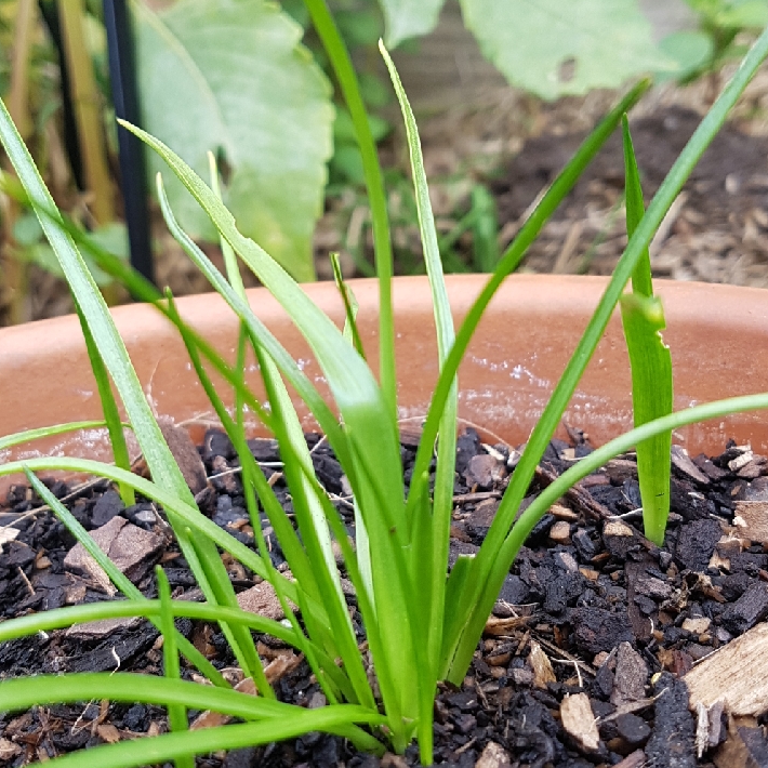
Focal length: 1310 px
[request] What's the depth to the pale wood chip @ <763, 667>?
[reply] 181 mm
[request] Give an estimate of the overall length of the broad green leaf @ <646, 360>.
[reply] 58 mm
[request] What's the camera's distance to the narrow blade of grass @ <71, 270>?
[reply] 169 mm
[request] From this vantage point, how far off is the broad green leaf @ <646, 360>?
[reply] 181 mm
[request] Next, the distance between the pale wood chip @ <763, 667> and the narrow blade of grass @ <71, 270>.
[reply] 108 mm
